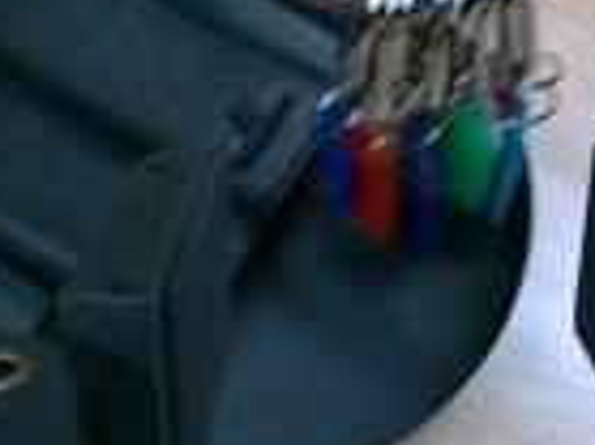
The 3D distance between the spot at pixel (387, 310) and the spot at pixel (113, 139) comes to 3.9 inches.
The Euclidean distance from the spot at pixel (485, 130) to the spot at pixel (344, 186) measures 1.9 inches.
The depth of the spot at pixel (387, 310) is 10.5 inches.
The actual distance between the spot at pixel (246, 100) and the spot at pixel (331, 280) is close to 2.5 inches.
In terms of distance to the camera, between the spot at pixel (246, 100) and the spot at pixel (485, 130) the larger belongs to the spot at pixel (246, 100).
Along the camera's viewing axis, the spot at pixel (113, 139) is 11.4 inches out.
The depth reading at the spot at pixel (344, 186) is 10.6 inches.
